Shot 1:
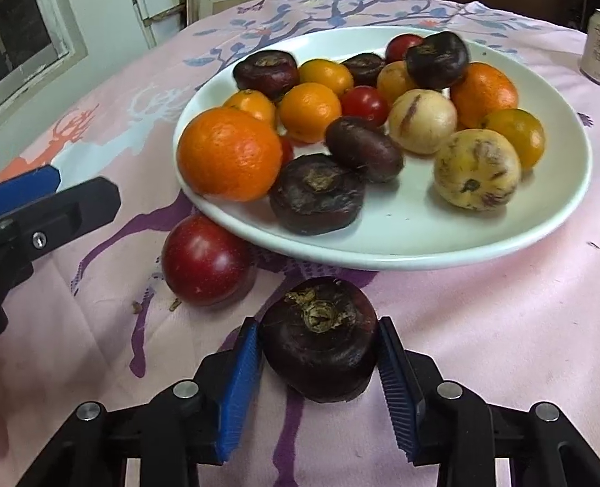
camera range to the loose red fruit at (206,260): 13.1 cm
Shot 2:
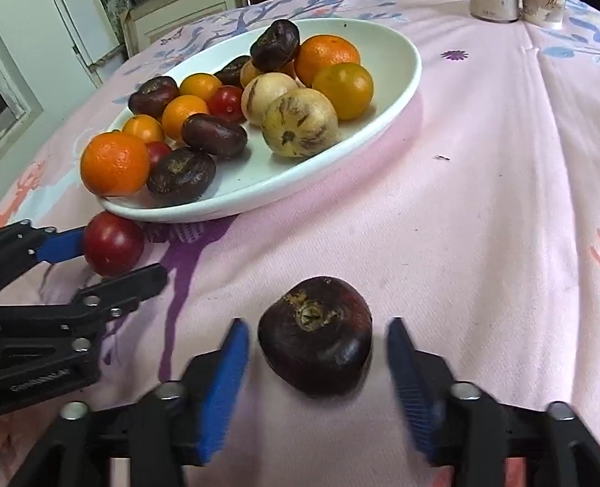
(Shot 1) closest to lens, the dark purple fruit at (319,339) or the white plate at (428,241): The dark purple fruit
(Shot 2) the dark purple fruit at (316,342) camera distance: 10.5 cm
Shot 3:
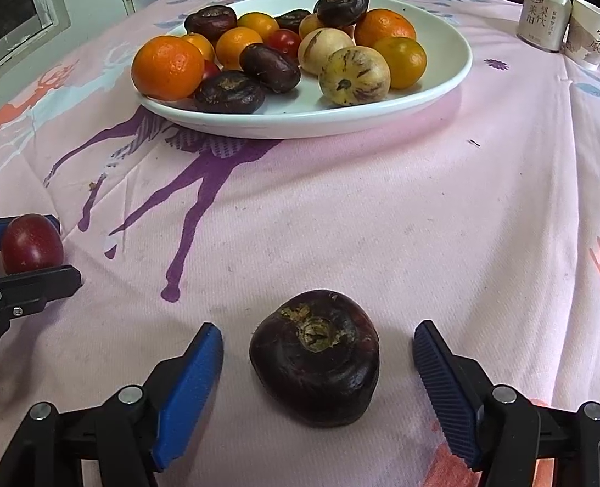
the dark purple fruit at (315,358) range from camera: 10.0 cm
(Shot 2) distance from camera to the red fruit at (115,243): 17.0 cm
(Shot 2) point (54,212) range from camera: 26.5 cm
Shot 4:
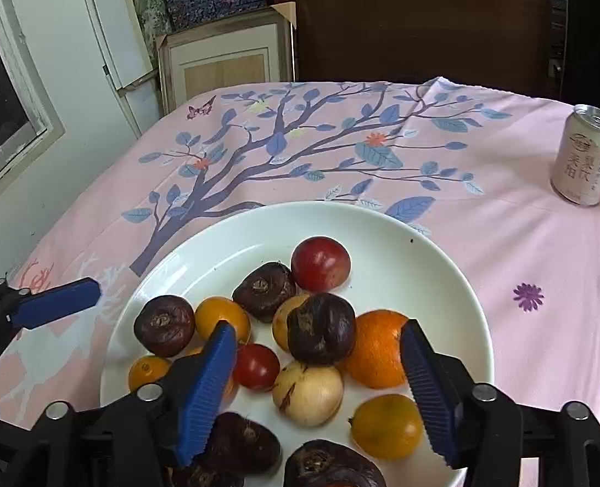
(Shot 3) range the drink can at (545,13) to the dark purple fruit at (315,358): 45.4 cm
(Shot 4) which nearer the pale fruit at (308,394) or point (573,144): The pale fruit at (308,394)
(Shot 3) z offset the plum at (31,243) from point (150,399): 5.3 cm
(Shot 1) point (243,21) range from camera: 46.6 cm
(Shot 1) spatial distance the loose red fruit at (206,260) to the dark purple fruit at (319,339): 5.6 cm
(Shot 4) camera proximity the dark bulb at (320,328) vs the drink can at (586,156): The dark bulb
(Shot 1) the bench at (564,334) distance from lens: 11.0 cm
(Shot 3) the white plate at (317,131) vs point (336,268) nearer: Point (336,268)
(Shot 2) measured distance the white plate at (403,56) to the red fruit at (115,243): 21.8 cm
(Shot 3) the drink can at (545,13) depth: 25.3 cm
